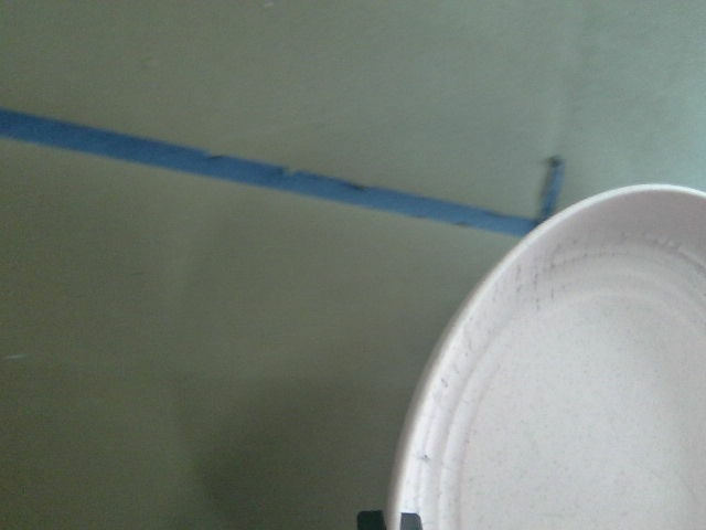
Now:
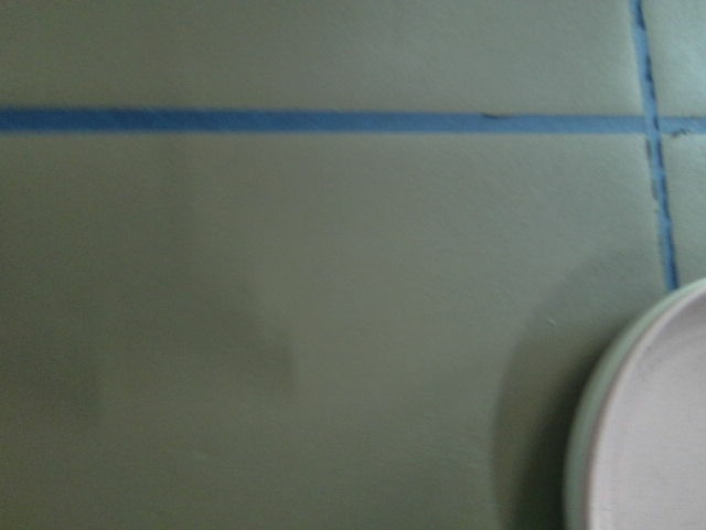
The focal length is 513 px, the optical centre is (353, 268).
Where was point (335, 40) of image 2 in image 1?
out of view
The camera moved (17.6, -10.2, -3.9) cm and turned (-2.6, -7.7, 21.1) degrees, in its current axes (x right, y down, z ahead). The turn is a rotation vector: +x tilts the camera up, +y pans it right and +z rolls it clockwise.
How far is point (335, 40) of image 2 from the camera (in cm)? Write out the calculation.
In image 1: out of view, so can't triangulate
Estimated depth ≈ 23.8 cm
